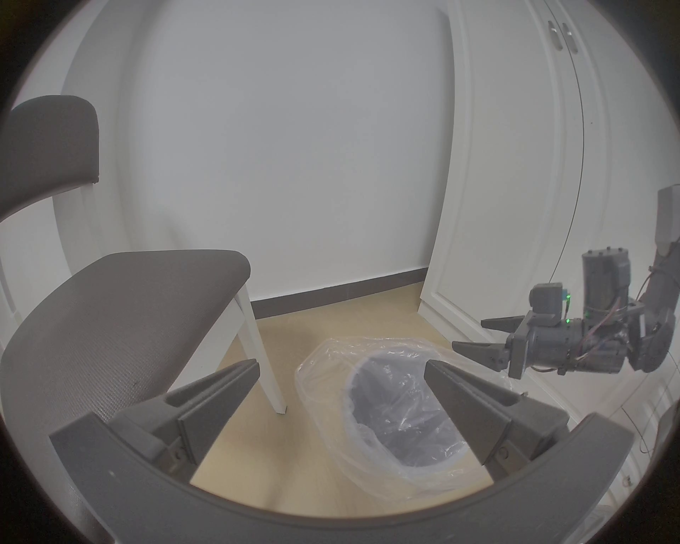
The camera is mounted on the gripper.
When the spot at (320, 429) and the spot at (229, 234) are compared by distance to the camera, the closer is the spot at (320, 429).
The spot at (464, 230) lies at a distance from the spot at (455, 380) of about 0.590 m.
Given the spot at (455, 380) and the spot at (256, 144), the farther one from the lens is the spot at (256, 144).
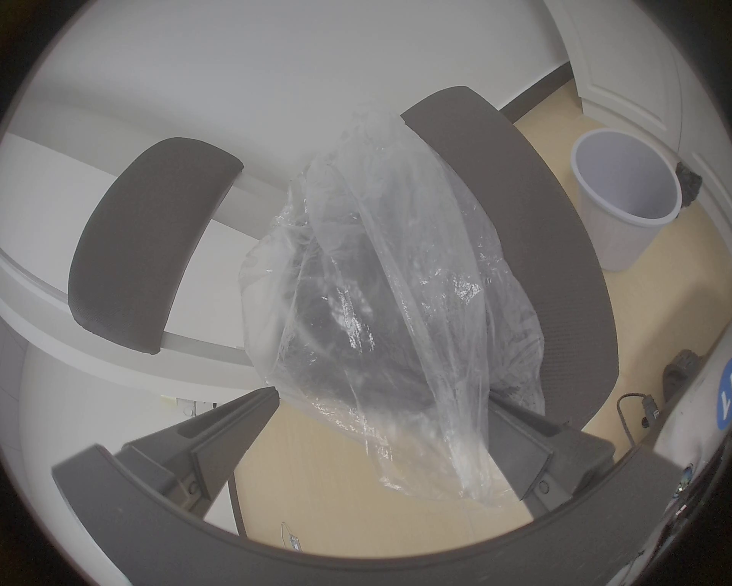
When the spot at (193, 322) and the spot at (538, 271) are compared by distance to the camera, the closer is the spot at (538, 271).
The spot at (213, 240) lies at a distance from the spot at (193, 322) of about 0.403 m.
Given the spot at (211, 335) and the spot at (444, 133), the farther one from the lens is the spot at (211, 335).
